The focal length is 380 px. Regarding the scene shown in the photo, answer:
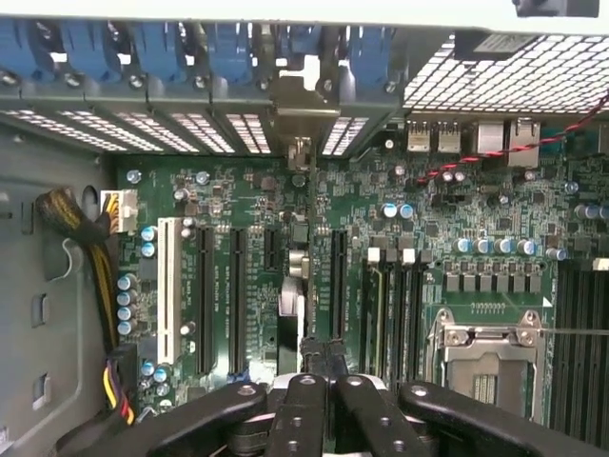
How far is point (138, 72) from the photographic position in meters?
0.118

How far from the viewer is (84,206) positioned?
208 mm

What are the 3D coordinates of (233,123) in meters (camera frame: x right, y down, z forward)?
(-0.028, -0.043, 0.148)

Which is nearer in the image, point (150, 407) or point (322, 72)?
point (322, 72)

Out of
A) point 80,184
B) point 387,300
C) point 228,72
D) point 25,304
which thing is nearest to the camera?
point 228,72

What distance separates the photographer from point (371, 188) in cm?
23.0

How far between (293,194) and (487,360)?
159 mm

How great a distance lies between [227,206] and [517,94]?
16.1 centimetres

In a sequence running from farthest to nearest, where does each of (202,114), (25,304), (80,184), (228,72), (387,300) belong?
(387,300)
(80,184)
(25,304)
(202,114)
(228,72)

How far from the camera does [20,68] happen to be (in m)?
0.109

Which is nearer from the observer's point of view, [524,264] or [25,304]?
[25,304]

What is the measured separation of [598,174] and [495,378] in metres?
0.144

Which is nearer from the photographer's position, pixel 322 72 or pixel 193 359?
pixel 322 72

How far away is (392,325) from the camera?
0.758 ft

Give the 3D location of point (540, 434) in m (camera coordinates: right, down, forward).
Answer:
(0.052, 0.044, 0.081)

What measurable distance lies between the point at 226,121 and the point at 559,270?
221mm

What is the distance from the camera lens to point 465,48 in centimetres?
9.9

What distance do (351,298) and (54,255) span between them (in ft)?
0.531

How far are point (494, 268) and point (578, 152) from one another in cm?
8.7

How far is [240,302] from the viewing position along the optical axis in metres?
0.228

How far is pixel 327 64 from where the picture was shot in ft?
0.384

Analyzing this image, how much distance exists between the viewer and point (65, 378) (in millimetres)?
191

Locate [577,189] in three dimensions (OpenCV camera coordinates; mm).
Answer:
(172, -27, 233)
